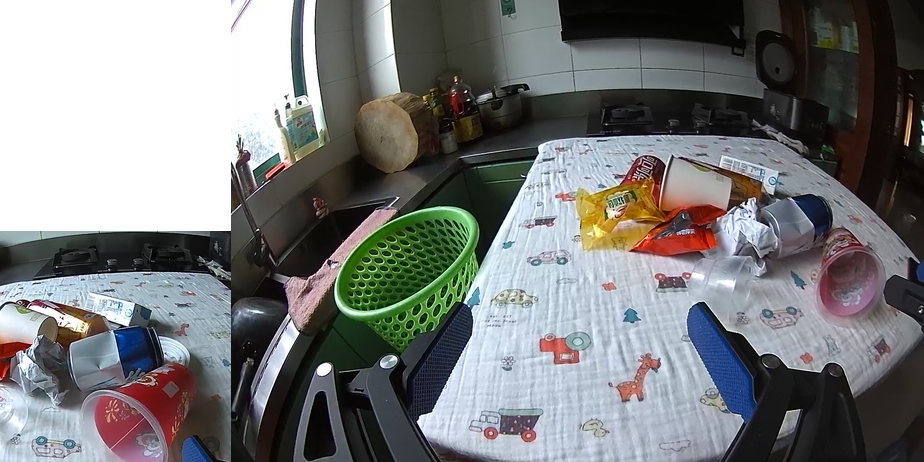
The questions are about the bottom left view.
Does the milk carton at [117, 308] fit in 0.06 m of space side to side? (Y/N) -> Y
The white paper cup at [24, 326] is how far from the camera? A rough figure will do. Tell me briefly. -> About 0.31 m.
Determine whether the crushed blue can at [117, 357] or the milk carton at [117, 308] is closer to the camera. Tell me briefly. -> The closer one is the crushed blue can.
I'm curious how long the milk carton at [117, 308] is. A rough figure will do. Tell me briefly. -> It's 0.12 m long.
